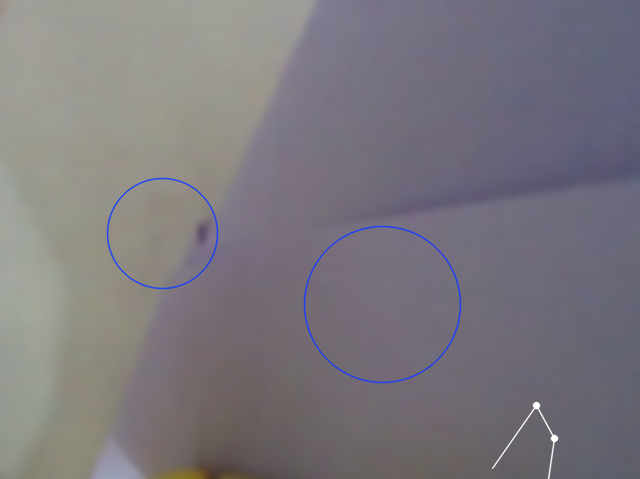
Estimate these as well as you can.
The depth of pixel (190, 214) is 0.083m.
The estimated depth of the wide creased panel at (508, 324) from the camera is 0.067m.
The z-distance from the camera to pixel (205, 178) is 0.081m.
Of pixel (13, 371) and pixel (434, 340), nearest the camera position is pixel (434, 340).
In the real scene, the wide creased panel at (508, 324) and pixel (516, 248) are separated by 0.007m, point to point.
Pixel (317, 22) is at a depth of 0.070m.
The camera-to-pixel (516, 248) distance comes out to 0.065m.
